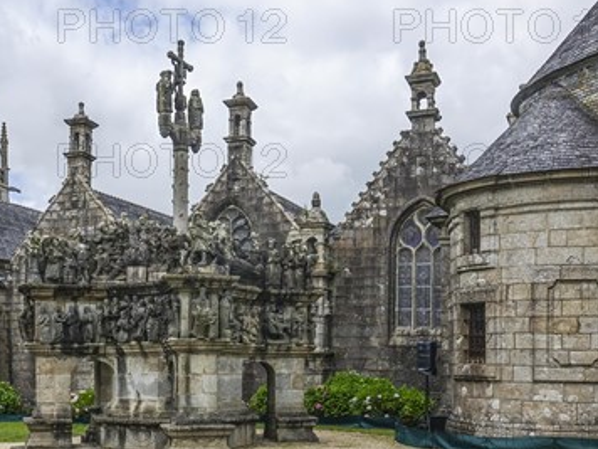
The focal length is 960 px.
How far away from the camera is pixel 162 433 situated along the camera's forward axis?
17.7m

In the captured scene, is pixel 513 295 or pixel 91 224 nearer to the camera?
pixel 513 295

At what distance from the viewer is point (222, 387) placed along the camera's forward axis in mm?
17864

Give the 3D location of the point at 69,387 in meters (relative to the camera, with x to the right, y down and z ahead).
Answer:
(-4.41, 3.14, 18.25)

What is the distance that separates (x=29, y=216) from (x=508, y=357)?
2706cm

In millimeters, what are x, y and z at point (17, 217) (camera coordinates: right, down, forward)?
(-11965, -278, 40043)

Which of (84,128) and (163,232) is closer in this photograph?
(163,232)

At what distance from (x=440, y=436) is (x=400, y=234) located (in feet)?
35.8

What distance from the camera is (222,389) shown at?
1788 centimetres

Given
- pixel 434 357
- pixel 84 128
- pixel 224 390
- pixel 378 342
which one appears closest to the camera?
pixel 224 390

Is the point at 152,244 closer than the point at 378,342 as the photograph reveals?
Yes

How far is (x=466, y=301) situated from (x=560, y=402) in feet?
9.45

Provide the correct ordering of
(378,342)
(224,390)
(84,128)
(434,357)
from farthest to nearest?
(84,128)
(378,342)
(434,357)
(224,390)

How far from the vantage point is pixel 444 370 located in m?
26.9

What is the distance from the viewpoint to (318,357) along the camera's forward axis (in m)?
29.2

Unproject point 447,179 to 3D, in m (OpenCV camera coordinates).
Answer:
(4.43, -1.36, 29.18)

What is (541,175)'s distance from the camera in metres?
19.7

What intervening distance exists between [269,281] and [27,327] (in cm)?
497

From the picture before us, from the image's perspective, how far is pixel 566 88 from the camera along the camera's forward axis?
22.6 meters

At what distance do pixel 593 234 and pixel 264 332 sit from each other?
6846mm

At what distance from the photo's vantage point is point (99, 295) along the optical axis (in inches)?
721

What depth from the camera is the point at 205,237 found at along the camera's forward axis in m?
17.4

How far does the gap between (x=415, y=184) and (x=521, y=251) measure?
9.87 m
